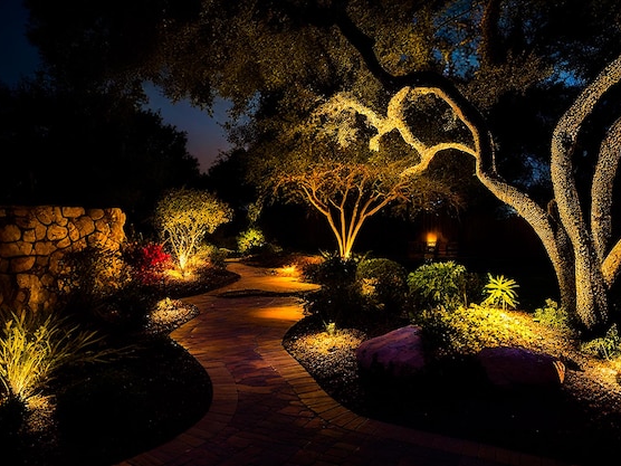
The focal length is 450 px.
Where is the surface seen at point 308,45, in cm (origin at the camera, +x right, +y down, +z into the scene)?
(-3, -341, 825)

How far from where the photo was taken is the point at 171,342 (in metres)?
6.23

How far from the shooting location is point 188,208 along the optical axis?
547 inches

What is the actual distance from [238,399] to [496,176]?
4.97 m

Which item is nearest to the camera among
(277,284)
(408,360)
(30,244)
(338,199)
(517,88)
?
(408,360)

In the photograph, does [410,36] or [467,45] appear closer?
[410,36]

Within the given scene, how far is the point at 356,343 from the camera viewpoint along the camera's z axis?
242 inches

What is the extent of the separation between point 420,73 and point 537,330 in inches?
158

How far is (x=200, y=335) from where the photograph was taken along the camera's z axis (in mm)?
6988

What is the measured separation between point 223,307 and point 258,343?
2.95 m

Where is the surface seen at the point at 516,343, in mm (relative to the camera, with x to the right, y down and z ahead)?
(2530, 1358, 5587)

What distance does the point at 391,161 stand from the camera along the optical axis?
38.0 feet

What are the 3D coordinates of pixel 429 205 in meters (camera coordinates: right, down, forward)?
(3.95, -0.93, 15.08)

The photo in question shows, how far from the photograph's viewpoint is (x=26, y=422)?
378 cm

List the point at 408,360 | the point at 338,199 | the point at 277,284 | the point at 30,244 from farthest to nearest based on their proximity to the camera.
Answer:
the point at 338,199 > the point at 277,284 > the point at 30,244 > the point at 408,360

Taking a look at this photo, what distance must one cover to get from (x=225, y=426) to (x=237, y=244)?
19538 mm

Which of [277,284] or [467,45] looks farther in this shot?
[277,284]

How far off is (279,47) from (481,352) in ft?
19.2

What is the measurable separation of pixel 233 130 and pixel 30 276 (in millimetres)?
7867

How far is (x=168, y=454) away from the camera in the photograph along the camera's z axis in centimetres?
343

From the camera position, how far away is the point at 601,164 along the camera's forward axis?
6235 millimetres

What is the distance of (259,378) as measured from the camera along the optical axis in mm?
5075
